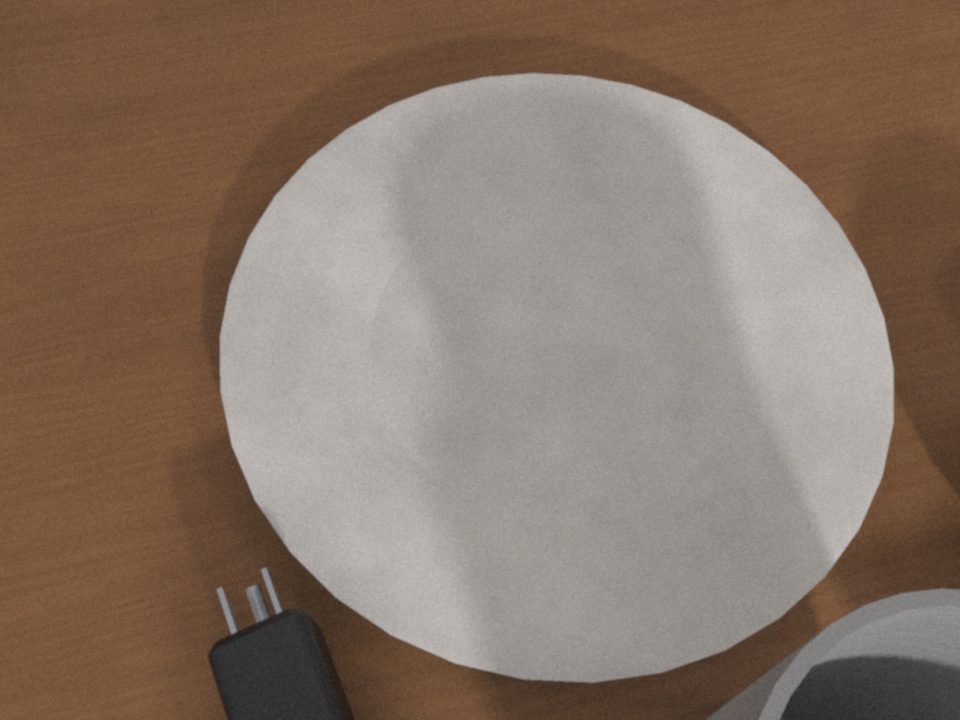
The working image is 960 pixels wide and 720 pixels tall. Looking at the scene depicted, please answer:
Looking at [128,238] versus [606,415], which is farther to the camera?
[128,238]

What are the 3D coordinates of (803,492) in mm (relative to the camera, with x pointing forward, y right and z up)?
(266, 101, -41)

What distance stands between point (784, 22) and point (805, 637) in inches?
10.22

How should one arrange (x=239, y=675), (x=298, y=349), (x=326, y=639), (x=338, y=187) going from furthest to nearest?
(x=338, y=187) → (x=298, y=349) → (x=326, y=639) → (x=239, y=675)

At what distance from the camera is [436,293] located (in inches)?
11.91

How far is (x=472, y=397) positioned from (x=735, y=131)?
0.14 meters

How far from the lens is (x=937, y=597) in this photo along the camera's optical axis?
15.4 cm

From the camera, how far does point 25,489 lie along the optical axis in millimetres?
271

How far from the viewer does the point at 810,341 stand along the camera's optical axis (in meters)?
0.29

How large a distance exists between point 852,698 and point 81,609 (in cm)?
21.9

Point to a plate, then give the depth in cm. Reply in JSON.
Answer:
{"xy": [556, 377], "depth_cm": 29.0}

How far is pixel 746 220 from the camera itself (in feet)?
1.02

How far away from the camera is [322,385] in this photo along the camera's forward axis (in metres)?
0.28

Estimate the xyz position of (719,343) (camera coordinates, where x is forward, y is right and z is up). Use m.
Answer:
(0.298, 0.084, 0.006)

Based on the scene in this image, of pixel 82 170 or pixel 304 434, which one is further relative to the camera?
pixel 82 170

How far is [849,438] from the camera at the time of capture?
0.27 metres

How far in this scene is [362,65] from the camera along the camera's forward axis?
0.35 meters
